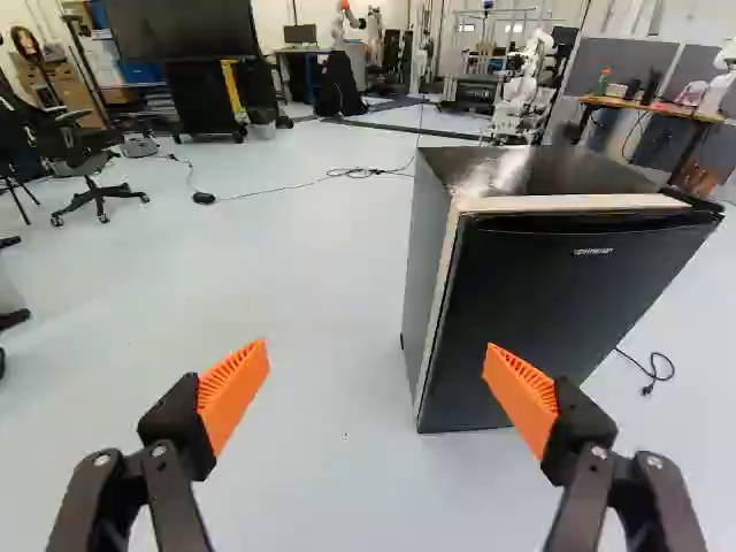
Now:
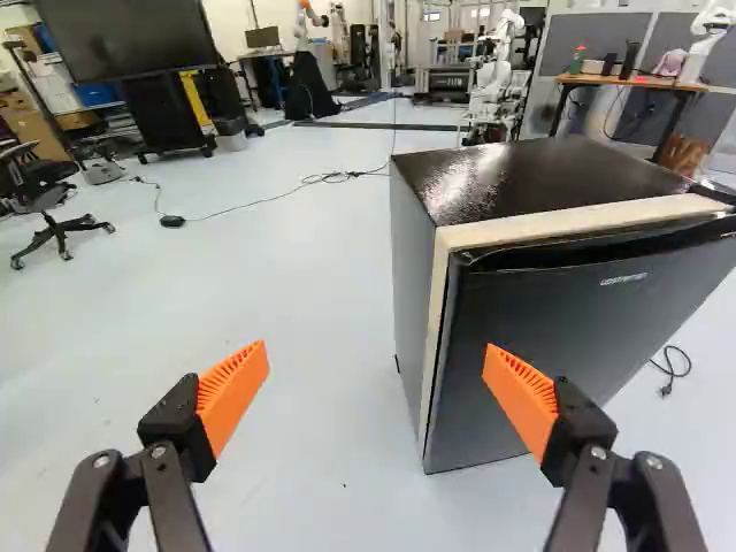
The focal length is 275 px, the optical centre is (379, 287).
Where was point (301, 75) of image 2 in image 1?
[334, 73]
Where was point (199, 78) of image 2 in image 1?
[237, 67]
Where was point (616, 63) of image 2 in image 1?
[640, 89]
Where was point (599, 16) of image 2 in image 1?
[629, 43]
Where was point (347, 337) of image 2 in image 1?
[358, 314]
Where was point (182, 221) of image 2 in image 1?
[212, 198]
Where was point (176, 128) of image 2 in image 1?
[212, 112]
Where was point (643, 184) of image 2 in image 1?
[627, 184]
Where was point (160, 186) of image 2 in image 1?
[193, 165]
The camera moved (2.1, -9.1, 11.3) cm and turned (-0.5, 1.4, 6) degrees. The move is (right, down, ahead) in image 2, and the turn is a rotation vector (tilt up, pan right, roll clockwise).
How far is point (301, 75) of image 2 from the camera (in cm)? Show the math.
Same point in image 1: (334, 73)
Lens distortion: small
Corrected for the turn = (334, 73) rotated by (0.5, -1.4, -6) degrees = (304, 74)
Shift in x = 304 - 301 = 3 px, too small to triangulate
Depth by eye: about 466.3 cm
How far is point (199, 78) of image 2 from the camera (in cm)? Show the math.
Same point in image 1: (237, 67)
Lens distortion: small
Corrected for the turn = (237, 67) rotated by (0.5, -1.4, -6) degrees = (204, 77)
Shift in x = 204 - 199 = 5 px, too small to triangulate
Depth by eye: about 357.5 cm
